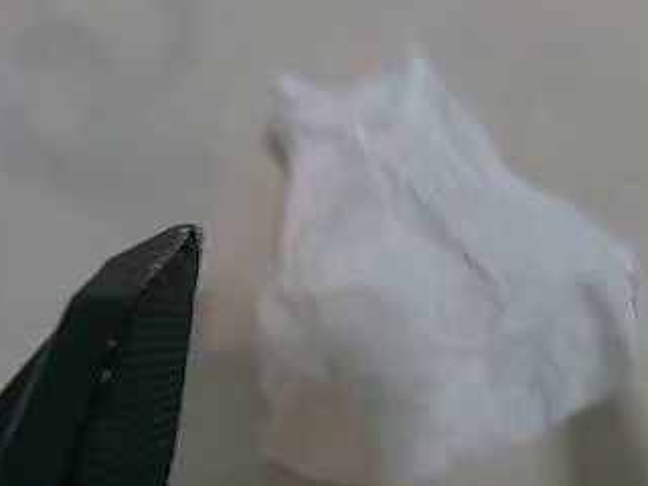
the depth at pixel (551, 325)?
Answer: 5.7 inches.
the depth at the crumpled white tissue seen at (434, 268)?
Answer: 5.9 inches.
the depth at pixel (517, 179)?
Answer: 6.3 inches.
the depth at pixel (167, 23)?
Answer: 7.4 inches.
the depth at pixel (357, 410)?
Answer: 5.6 inches.
